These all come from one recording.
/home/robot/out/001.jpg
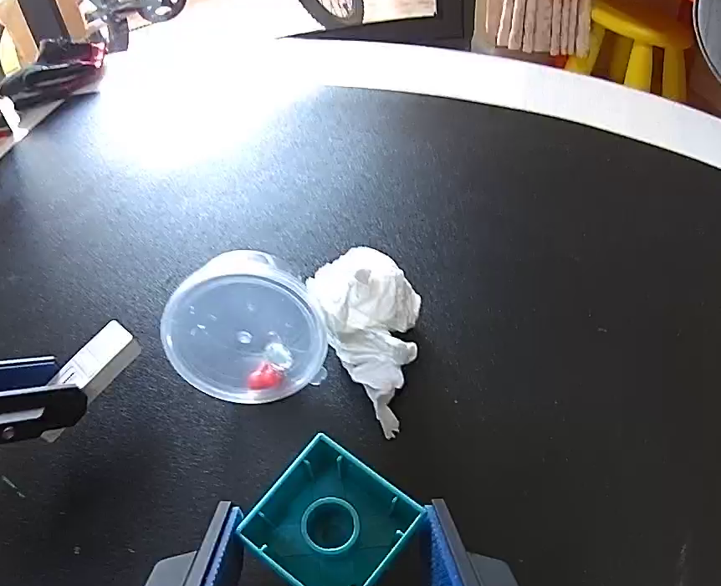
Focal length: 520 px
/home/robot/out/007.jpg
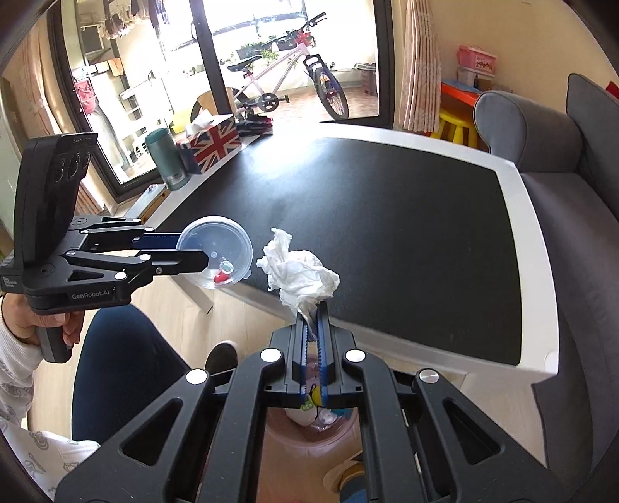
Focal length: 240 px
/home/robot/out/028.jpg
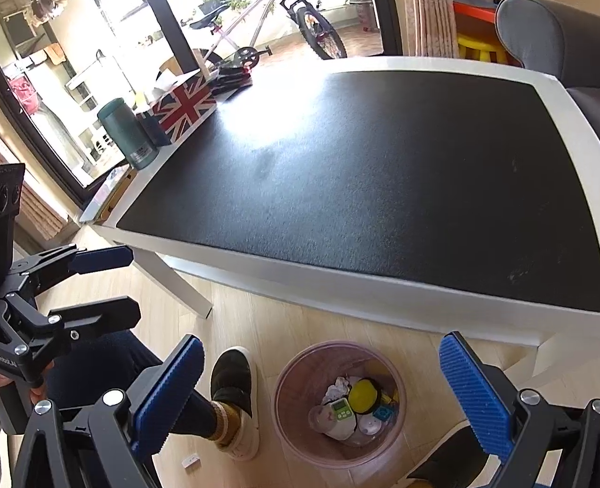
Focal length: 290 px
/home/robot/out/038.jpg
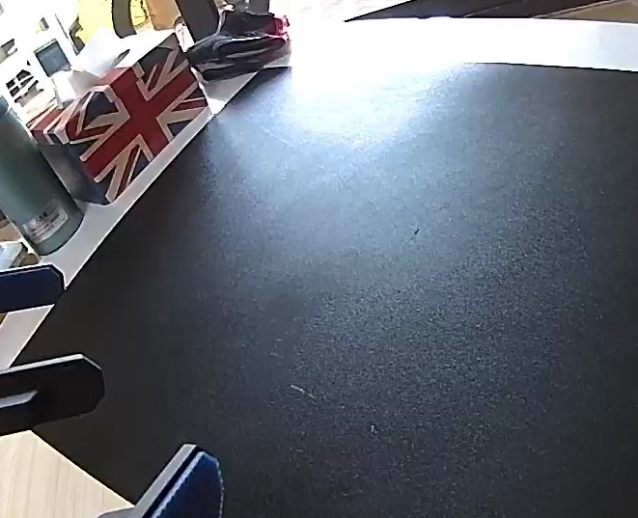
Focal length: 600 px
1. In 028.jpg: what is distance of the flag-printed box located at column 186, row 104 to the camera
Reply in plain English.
Seen from the camera, the flag-printed box located at column 186, row 104 lies at a depth of 21.1 inches.
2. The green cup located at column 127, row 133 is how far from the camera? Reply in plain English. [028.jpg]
The green cup located at column 127, row 133 appears at a camera distance of 18.2 inches.
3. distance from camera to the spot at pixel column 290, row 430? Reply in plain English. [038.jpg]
The distance between the lens and the spot at pixel column 290, row 430 is 12.3 inches.
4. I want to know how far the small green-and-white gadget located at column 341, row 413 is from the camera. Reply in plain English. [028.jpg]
The picture puts the small green-and-white gadget located at column 341, row 413 at a depth of 20.5 inches.
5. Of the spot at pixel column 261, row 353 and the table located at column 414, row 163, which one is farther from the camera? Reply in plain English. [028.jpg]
Of the table located at column 414, row 163 and the spot at pixel column 261, row 353, the more distant from the viewpoint is the spot at pixel column 261, row 353.
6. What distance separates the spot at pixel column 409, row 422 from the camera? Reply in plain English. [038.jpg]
The depth of the spot at pixel column 409, row 422 is 11.3 inches.
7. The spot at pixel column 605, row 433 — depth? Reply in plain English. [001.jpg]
Looking through the camera, the spot at pixel column 605, row 433 is about 7.0 inches away.
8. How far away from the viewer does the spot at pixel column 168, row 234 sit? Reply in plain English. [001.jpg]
Looking through the camera, the spot at pixel column 168, row 234 is about 10.8 inches away.
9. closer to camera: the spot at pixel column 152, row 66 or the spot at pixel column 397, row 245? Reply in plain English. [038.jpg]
Between the spot at pixel column 152, row 66 and the spot at pixel column 397, row 245, the one closer to the camera is the spot at pixel column 397, row 245.
